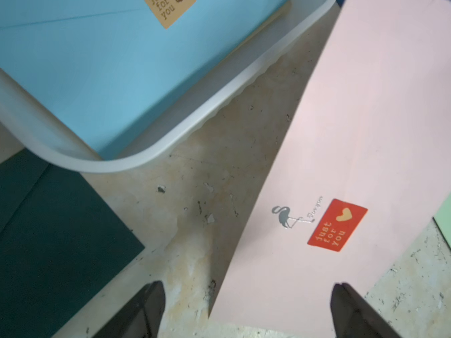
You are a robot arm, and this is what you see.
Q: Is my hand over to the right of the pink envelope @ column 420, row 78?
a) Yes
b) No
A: b) No
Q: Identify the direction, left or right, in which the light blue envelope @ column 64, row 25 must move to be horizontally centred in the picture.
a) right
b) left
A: a) right
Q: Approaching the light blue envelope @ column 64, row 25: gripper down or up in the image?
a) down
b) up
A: b) up
